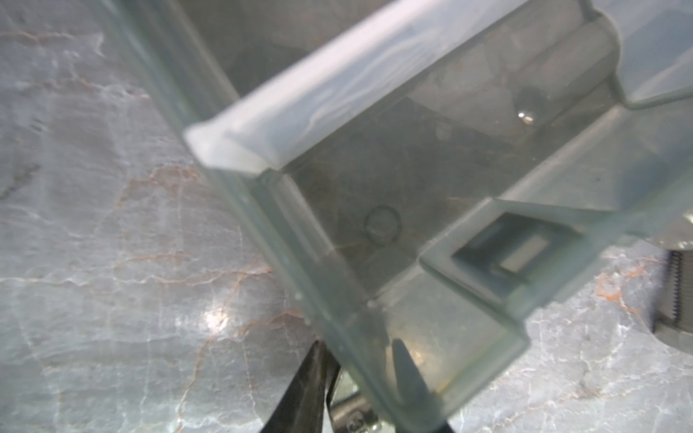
Query: i need the depth for pixel (564, 76)
I need it in m. Roughly is fine.
Result: approximately 0.10 m
Query: Where along the depth axis is pixel (235, 28), counting from the camera, in m? Roughly is fine.
Result: approximately 0.08 m
Query: Compute the depth of pixel (258, 20) in camera coordinates. I need it in m. Roughly is fine.
Result: approximately 0.08 m
Query: Where along the depth axis is pixel (254, 287), counting from the camera, in m? Roughly is fine.
Result: approximately 0.09 m
Query: From where this photo was taken, how far away is pixel (209, 349), in m? Roughly is fine.
Result: approximately 0.09 m
Query: Does pixel (600, 263) fall at a range of less than 0.054 m from the camera?
Result: no
Query: Camera distance of pixel (265, 48), in m? Roughly is fine.
Result: approximately 0.08 m
